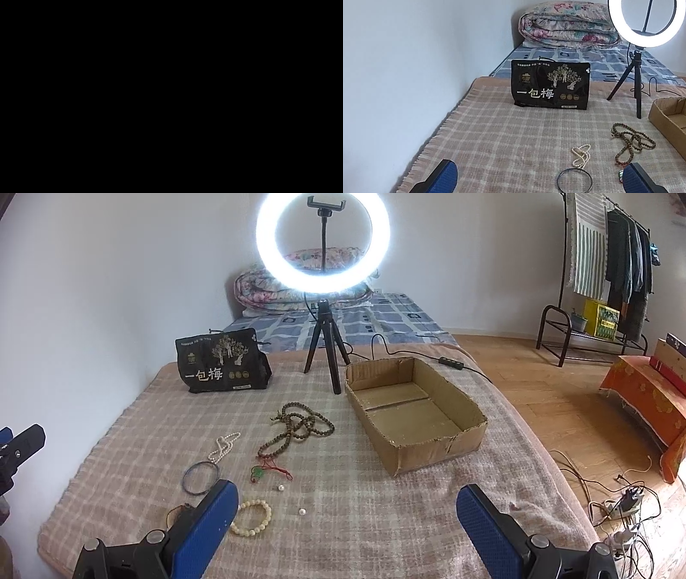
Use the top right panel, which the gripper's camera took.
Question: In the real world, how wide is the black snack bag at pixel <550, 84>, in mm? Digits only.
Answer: 143

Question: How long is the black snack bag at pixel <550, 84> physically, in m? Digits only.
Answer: 0.237

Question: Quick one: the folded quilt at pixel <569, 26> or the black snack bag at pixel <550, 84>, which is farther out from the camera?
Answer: folded quilt

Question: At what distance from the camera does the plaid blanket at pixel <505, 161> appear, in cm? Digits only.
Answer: 42.5

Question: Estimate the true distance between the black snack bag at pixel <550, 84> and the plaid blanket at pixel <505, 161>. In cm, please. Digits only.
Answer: 27.3

